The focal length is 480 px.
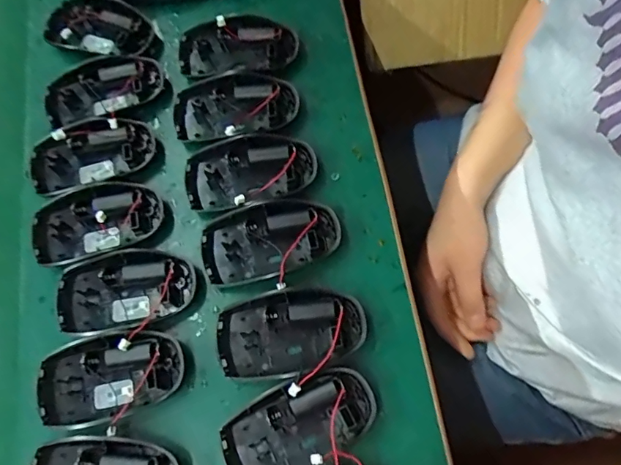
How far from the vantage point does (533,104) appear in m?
0.31

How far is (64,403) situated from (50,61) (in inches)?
11.78

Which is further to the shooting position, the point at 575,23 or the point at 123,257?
the point at 123,257

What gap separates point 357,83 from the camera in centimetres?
42.1

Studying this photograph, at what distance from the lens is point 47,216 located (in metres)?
0.39

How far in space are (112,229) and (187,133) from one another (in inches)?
3.95

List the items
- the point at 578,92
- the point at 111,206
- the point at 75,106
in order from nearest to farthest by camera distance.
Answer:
the point at 578,92, the point at 111,206, the point at 75,106

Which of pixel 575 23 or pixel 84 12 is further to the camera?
pixel 84 12

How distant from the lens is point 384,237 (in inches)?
14.60

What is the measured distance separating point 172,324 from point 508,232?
29.2 cm

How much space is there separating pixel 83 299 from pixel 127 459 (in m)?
0.12

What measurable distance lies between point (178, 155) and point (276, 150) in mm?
83

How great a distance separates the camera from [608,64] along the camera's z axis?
248 millimetres

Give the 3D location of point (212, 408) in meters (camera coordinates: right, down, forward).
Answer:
(-0.069, 0.124, 0.338)

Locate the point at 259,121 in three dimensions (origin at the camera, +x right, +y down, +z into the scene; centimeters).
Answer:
(-4.3, -9.5, 40.9)

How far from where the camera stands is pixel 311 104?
1.332 ft

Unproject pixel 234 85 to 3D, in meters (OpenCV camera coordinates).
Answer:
(-0.063, -0.123, 0.400)

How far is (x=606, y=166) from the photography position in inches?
10.40

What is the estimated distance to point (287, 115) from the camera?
15.75 inches

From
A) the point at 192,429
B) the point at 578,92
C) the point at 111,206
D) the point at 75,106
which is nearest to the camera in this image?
the point at 578,92

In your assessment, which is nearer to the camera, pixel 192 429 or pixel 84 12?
pixel 192 429

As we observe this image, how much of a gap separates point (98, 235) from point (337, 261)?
189mm

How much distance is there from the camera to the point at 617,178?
0.26 meters
